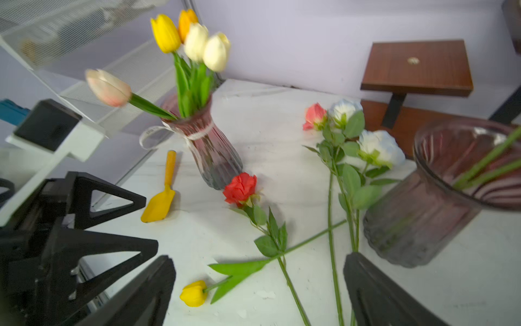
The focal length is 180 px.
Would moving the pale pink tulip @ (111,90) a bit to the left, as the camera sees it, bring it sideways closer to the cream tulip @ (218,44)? no
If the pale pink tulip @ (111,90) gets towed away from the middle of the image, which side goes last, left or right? right
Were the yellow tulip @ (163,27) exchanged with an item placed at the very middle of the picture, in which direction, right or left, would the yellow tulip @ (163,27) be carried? right
